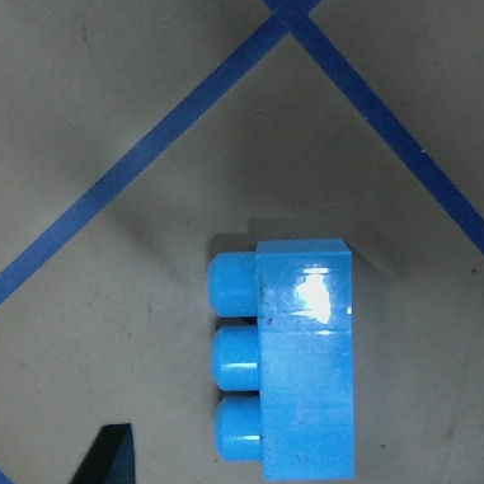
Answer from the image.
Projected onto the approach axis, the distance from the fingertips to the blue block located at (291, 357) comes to 66 millimetres.
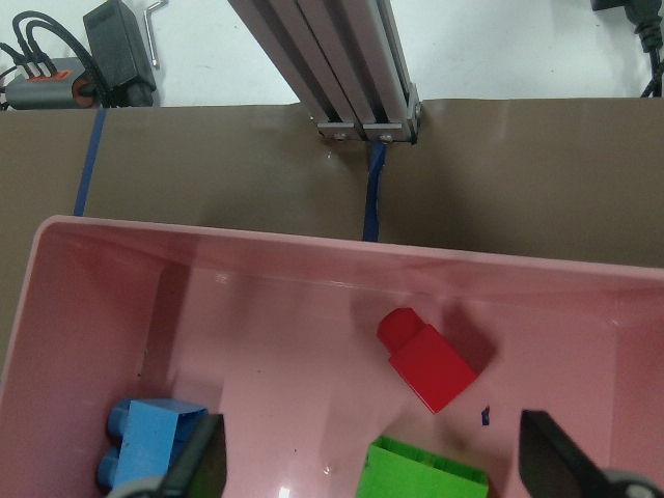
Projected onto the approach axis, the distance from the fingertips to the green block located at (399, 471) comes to 88 millimetres.
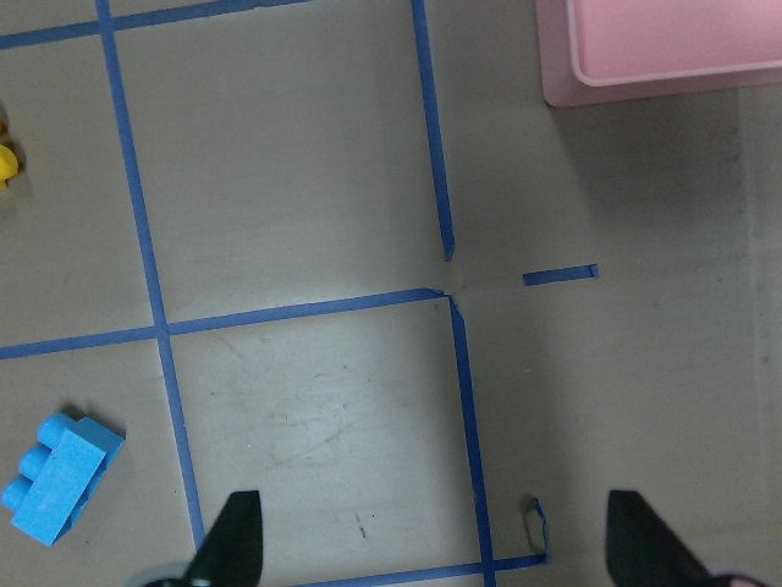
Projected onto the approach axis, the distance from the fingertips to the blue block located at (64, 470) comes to 271 millimetres.
